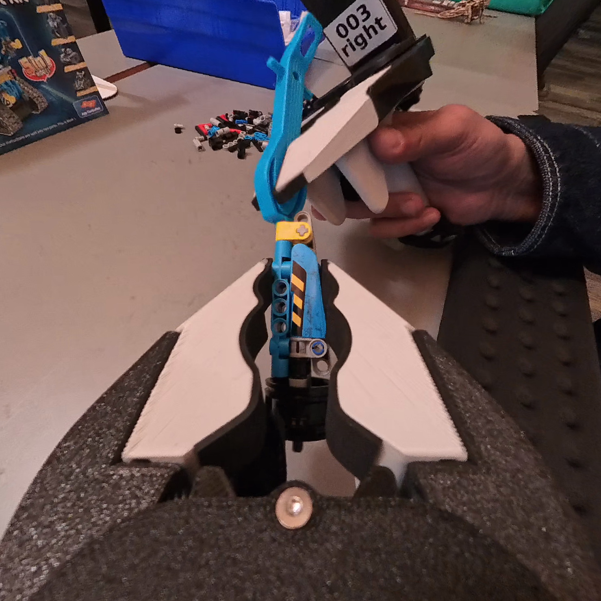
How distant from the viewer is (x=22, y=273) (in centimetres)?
24.2

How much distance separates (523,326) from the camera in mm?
223

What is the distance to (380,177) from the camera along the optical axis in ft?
0.589

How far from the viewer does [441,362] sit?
8.4cm

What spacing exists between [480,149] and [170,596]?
0.242 meters

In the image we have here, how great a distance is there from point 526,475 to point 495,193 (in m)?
0.228

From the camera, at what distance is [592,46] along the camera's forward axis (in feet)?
11.647

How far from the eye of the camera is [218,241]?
27.8 centimetres

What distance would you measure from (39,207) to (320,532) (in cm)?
35.3

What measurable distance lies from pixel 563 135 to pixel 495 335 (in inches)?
5.89

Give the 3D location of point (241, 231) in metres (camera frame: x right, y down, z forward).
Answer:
(-0.053, -0.062, 0.289)

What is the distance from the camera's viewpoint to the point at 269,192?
0.453ft

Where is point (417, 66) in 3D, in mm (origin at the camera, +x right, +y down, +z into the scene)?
(57, -115, 159)

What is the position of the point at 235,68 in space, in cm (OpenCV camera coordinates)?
(-9.7, -34.5, 47.9)

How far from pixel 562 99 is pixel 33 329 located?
360.9cm

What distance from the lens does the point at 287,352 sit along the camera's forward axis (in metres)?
0.125

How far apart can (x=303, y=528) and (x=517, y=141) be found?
0.878 ft

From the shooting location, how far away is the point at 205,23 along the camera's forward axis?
442 mm
